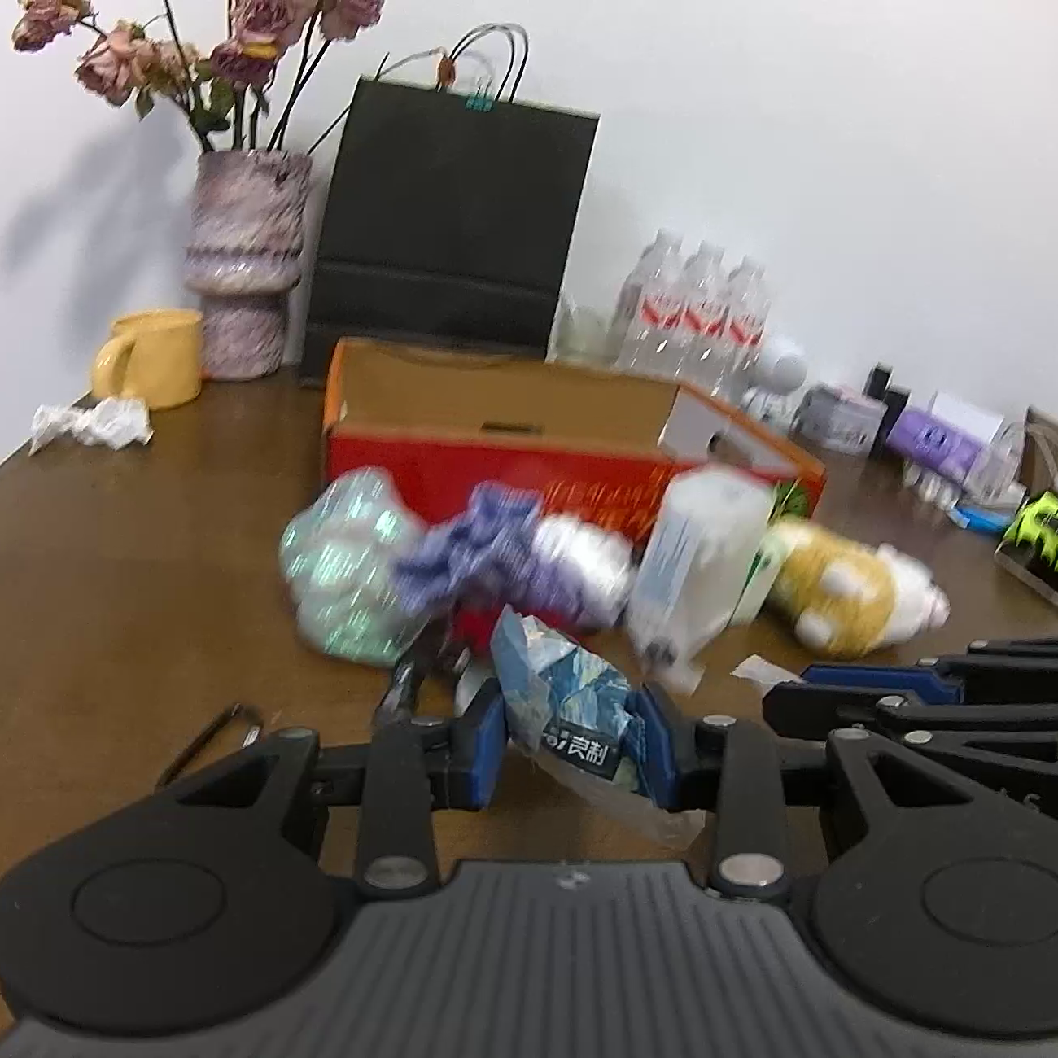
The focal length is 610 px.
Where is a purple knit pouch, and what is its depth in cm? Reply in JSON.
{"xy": [488, 544], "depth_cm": 20.1}
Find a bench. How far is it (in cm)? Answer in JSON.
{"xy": [91, 587], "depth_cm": 23.9}
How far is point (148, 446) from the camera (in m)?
0.384
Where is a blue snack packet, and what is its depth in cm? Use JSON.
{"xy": [570, 701], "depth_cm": 13.7}
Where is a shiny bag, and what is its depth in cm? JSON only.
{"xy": [347, 569], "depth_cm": 22.9}
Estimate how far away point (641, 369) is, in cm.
74.7
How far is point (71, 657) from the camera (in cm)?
19.7
